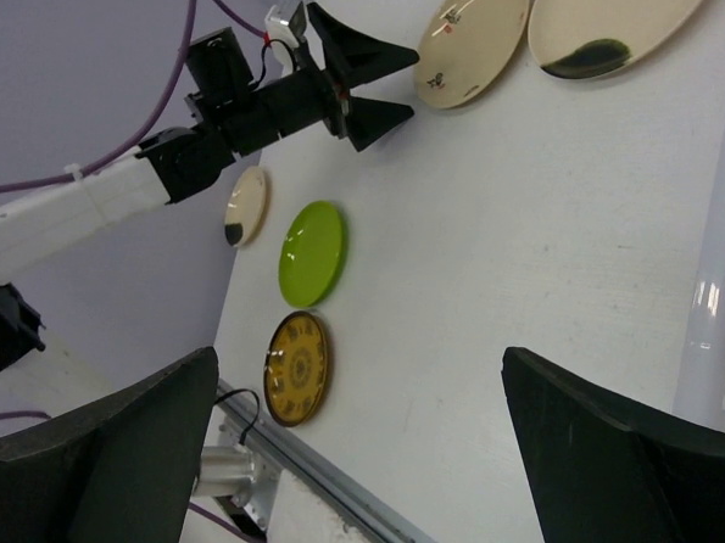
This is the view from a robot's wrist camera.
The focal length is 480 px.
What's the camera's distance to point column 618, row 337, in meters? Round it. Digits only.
0.33
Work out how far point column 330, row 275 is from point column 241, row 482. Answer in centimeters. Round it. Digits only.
31
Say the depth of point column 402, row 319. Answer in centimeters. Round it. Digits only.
50
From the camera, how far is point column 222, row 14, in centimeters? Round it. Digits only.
88
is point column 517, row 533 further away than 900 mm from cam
Nope.
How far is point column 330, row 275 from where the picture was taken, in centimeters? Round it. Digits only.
60
